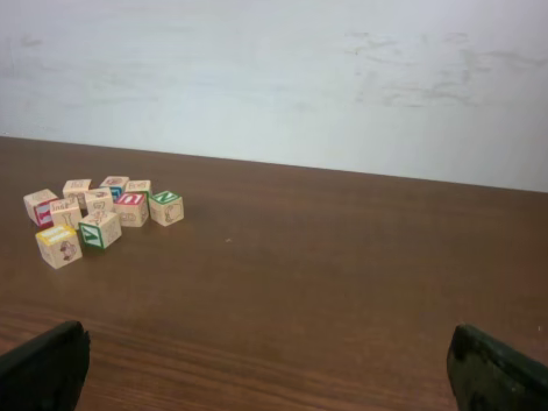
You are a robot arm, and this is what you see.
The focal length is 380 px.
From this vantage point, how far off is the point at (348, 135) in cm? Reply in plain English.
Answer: It's 59.7 centimeters away.
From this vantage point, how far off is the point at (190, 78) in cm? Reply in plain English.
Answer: It's 59.7 centimeters away.
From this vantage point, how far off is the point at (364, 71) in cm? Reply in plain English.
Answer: It's 54.6 centimeters away.
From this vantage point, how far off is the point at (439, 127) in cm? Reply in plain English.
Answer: It's 56.5 centimeters away.
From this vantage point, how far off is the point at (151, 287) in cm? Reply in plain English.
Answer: It's 36.3 centimeters away.
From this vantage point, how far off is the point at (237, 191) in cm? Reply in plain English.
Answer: It's 54.6 centimeters away.
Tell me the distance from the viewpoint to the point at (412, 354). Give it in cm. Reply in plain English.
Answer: Its depth is about 30.6 centimeters.
